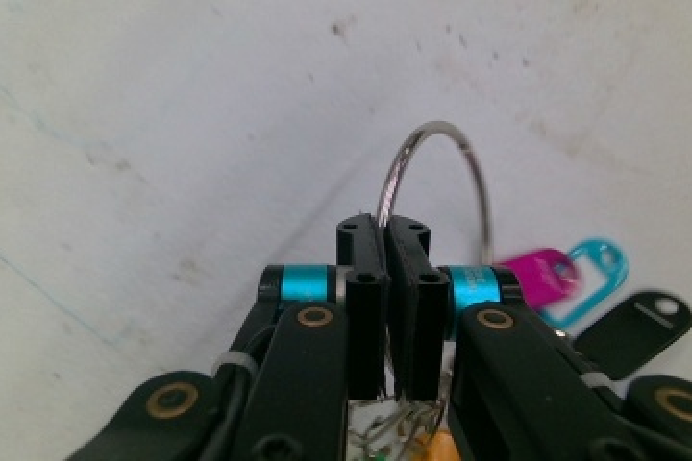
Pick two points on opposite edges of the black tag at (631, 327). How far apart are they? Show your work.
Physical size ≈ 2.4 cm
Opposite edges: (615, 306), (653, 356)
Size in the image = √((653 - 615)² + (356 - 306)²) = 63 px
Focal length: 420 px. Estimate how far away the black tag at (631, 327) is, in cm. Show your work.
Distance = focal length · physical size / size in the image = 420 · 2.4 / 63 = 16.0 cm
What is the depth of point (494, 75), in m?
0.190
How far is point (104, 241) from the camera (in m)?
0.176
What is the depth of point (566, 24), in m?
0.196
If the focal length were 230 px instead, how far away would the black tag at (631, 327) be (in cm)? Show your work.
Distance = focal length · physical size / size in the image = 230 · 2.4 / 63 = 8.8 cm
